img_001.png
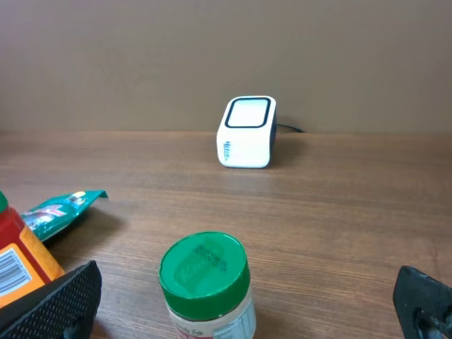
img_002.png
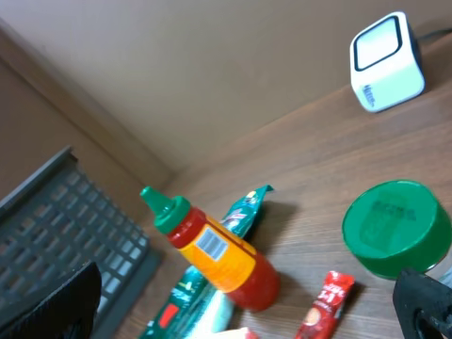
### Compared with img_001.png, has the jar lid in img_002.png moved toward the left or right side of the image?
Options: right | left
right

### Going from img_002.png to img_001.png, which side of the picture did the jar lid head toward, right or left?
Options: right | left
left

